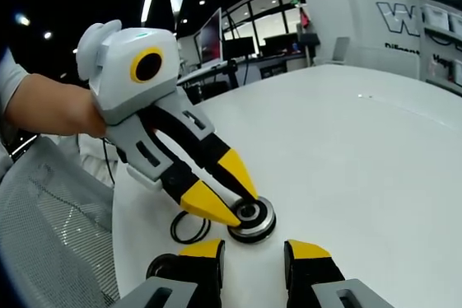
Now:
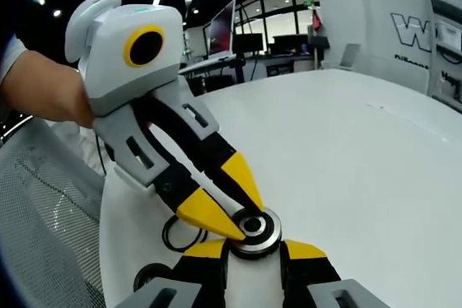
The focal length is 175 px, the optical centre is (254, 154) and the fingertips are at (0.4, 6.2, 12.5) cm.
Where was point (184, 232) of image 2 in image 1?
[190, 226]
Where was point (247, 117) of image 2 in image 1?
[242, 119]
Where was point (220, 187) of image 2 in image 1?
[218, 180]
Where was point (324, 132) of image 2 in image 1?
[316, 126]
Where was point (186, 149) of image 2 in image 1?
[187, 149]
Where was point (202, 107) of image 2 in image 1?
[199, 113]
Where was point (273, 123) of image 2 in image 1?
[266, 123]
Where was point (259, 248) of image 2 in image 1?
[254, 231]
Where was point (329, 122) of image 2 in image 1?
[320, 116]
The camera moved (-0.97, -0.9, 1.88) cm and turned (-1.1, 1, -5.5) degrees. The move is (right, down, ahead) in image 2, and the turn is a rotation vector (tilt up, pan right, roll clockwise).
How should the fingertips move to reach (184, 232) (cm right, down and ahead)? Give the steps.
Same point in image 1: (190, 226)
Lens distortion: too large to triangulate
Depth ≈ 14.0 cm
Right of the camera ≈ -6.4 cm
Down from the camera ≈ 7.2 cm
Offset = (right, down, depth) − fingertips = (-6.4, 7.2, 14.0) − (0.4, 6.2, 12.5) = (-6.8, 1.0, 1.5) cm
Between the fingers? no
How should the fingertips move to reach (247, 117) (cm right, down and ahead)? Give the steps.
Same point in image 1: (242, 119)
Lens distortion: small
Without the rotation = (242, 119) rotated by (1.1, -1, 5.5) degrees = (242, 114)
Parallax in x = 242 − 247 = -5 px, too small to triangulate
Depth ≈ 33.9 cm
Right of the camera = (x − centre x) × depth / focal length = (247 − 254) × 33.9 / 175 = -1.4 cm
Down from the camera = (y − centre y) × depth / focal length = (117 − 154) × 33.9 / 175 = -7.2 cm
Offset = (right, down, depth) − fingertips = (-1.4, -7.2, 33.9) − (0.4, 6.2, 12.5) = (-1.8, -13.4, 21.4) cm
Between the fingers? no
